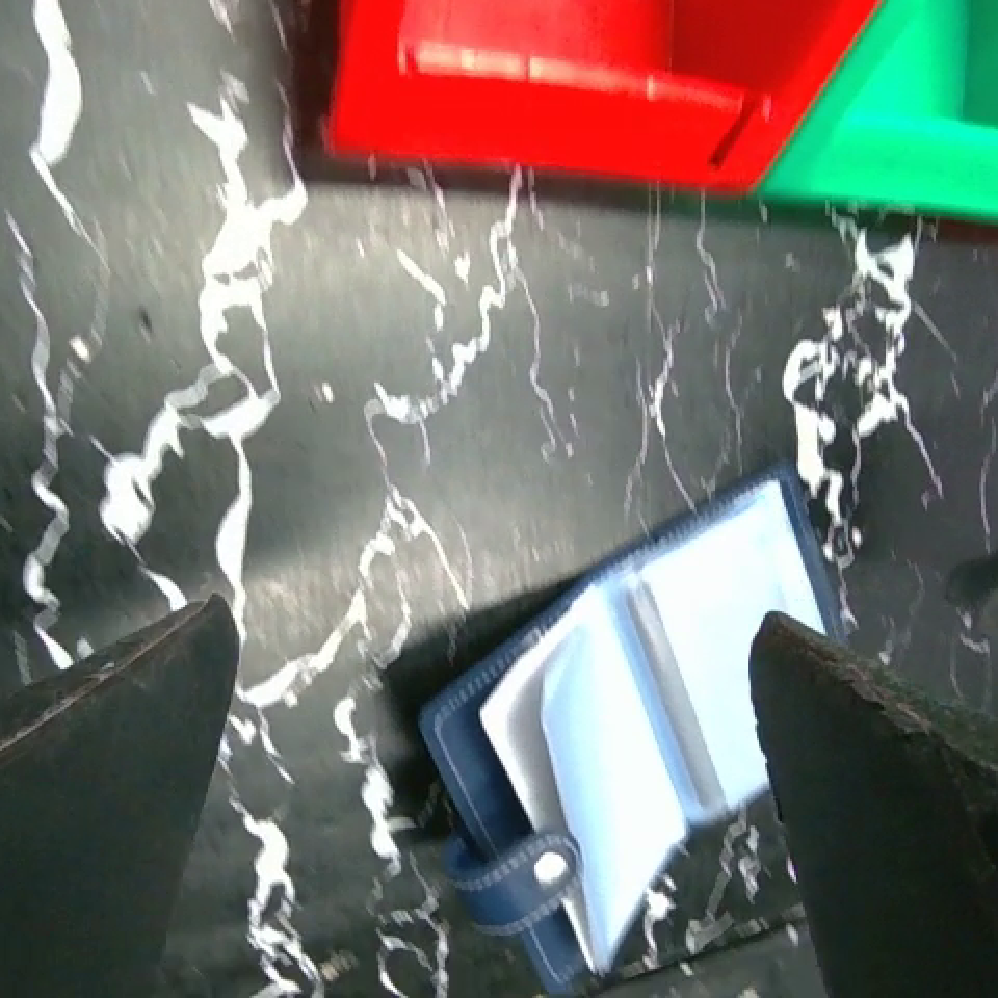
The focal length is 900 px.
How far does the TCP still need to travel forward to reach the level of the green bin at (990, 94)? About 21.8 centimetres along the axis.
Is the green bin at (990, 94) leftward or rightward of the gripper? The answer is right.
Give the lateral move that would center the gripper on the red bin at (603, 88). Maybe 2.7 centimetres to the right.
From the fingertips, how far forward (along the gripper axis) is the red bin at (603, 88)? About 12.9 centimetres.
